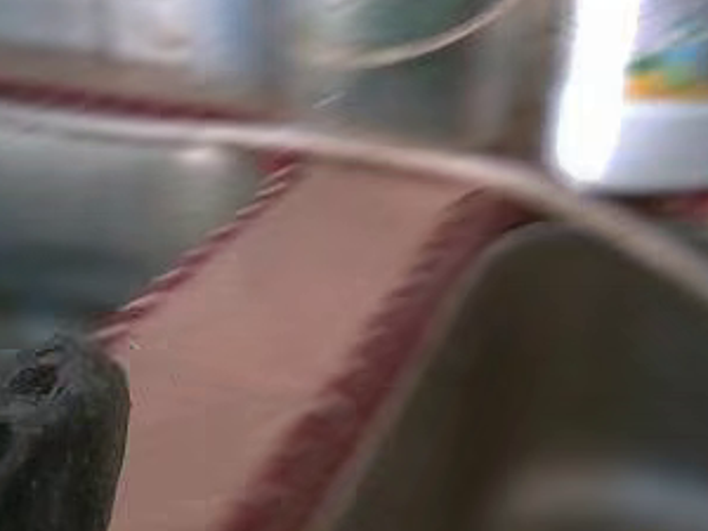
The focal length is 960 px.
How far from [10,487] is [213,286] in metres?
0.238

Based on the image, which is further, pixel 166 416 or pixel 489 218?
pixel 489 218

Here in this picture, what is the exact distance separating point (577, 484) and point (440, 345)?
0.513ft

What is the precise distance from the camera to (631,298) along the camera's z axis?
1.276 feet

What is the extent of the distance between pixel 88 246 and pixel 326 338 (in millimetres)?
255

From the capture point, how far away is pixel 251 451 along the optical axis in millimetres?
228

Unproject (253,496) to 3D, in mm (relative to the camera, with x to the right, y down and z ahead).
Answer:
(-23, 53, 215)

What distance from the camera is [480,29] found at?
1.206ft

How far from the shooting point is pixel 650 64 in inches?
13.91

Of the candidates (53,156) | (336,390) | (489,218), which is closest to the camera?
(336,390)

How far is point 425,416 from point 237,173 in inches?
6.74

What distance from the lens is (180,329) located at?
0.923ft

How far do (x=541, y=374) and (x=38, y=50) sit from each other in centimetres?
34.4

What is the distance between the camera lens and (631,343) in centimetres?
39.9

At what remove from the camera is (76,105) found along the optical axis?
47.3 centimetres

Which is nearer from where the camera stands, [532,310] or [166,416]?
[166,416]

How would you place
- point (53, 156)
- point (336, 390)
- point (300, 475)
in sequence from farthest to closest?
point (53, 156) > point (336, 390) > point (300, 475)

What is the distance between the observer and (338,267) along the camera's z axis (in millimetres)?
320

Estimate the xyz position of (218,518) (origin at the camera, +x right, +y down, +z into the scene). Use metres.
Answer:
(-0.030, 0.056, 0.207)

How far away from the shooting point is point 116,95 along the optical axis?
0.483m

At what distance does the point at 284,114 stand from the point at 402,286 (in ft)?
0.504

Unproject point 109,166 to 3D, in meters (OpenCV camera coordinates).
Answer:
(-0.119, -0.048, 0.468)

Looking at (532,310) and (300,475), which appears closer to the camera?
(300,475)
